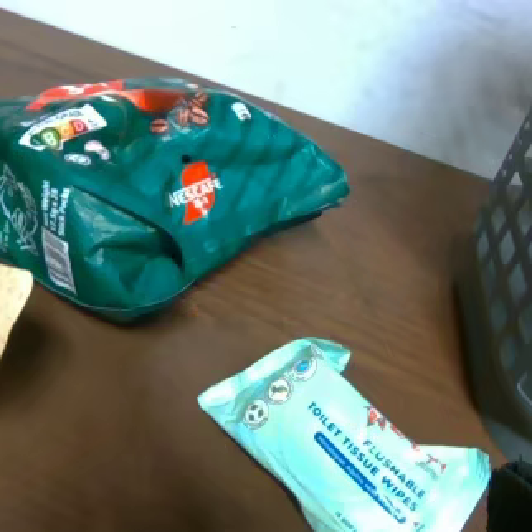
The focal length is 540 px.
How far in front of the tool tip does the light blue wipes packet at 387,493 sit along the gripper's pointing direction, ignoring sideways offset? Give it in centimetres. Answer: ~9.2 centimetres
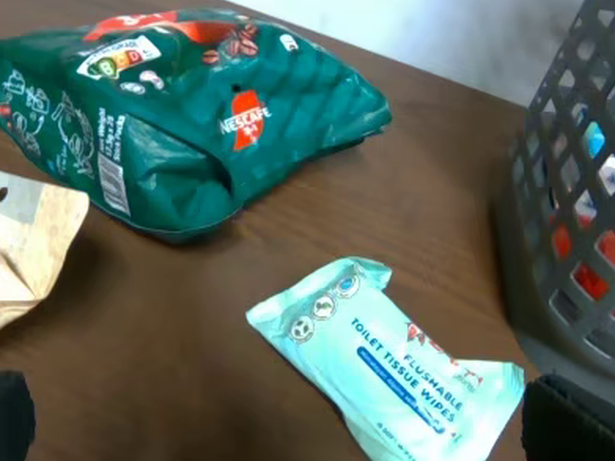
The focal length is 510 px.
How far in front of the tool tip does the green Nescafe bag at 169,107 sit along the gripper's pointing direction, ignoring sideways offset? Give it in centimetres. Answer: ~20.4 centimetres
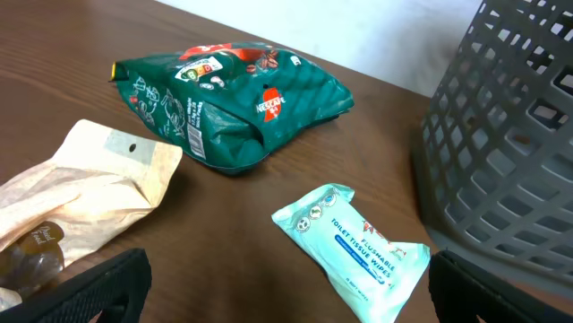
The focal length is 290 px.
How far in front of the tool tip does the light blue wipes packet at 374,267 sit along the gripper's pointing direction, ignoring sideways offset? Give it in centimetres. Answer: ~9.2 centimetres
